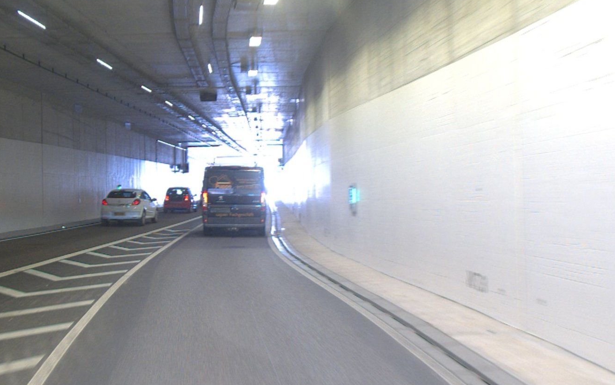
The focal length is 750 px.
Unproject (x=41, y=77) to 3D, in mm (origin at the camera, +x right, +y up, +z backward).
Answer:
(-8728, 3604, -24264)

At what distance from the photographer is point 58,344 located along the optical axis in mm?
7257

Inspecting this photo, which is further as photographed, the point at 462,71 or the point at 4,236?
the point at 4,236

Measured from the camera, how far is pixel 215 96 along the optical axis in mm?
30167

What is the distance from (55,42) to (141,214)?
11976 mm

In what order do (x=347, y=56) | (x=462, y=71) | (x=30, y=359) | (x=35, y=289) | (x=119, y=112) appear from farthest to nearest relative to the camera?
1. (x=119, y=112)
2. (x=347, y=56)
3. (x=35, y=289)
4. (x=462, y=71)
5. (x=30, y=359)

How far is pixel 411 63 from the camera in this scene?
11.7m

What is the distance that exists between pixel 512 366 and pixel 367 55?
8845mm

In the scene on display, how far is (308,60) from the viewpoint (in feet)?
73.9

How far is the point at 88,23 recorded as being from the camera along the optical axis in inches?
661

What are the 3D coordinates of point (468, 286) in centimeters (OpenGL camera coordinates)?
(204, -113, -968)

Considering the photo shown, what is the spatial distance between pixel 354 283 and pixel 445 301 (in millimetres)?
2257

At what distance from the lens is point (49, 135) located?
95.2 ft

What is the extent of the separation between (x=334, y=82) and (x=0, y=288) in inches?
359

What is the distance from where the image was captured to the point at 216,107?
1378 inches

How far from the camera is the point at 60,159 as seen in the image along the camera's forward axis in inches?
1191

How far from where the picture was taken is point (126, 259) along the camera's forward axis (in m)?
16.2

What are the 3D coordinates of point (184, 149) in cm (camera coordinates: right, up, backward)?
(-1093, 362, -6625)

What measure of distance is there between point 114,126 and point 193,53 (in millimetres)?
20913

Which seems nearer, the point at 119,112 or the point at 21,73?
the point at 21,73

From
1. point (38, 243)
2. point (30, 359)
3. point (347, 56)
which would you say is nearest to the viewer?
point (30, 359)

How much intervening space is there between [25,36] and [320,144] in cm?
808
